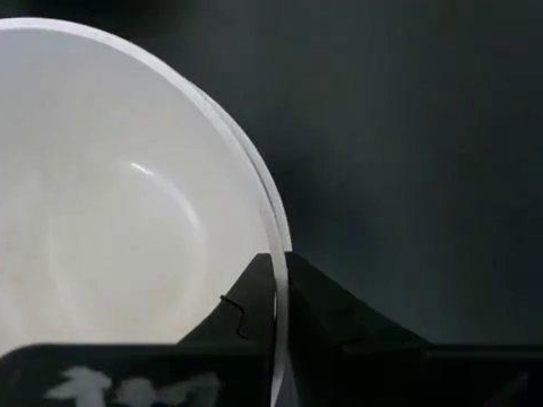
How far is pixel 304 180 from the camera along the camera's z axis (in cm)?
20.2

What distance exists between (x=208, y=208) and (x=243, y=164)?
0.044m

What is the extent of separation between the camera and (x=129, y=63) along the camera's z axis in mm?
102

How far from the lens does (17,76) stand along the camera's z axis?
0.109m

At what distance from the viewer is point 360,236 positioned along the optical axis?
20.6cm

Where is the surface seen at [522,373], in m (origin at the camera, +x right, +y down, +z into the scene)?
(0.024, 0.016, 0.037)

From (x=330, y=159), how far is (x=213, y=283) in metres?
0.100

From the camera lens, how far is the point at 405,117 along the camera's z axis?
19.9 centimetres

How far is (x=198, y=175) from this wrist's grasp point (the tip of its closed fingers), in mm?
44

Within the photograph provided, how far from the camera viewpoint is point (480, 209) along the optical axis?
0.672ft

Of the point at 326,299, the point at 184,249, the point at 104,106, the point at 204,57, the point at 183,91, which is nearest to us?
the point at 326,299

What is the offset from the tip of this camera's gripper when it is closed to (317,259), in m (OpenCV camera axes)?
(0.024, 0.012, 0.097)

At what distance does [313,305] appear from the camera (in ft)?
0.236

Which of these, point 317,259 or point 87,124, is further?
point 317,259

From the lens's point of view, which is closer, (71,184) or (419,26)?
(71,184)

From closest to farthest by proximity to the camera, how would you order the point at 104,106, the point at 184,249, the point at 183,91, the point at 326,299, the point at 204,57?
the point at 326,299 → the point at 183,91 → the point at 104,106 → the point at 184,249 → the point at 204,57

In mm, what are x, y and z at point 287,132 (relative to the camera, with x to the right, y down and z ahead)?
(8, -38, 199)

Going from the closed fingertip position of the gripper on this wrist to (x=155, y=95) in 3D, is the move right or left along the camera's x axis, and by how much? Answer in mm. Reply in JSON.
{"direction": "left", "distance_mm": 37}

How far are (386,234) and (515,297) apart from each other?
7.9 centimetres

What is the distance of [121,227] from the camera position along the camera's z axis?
14.2cm

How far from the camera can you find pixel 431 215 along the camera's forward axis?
0.205 metres

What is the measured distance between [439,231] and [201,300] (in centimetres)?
13.7

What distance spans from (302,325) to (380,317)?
1.7cm

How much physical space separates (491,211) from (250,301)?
0.592ft

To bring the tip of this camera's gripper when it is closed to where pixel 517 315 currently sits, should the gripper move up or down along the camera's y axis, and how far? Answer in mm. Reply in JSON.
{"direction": "down", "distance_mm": 43}

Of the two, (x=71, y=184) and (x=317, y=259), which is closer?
(x=71, y=184)

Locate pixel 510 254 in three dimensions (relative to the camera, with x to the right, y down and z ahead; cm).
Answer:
(12.9, 2.8, 20.8)
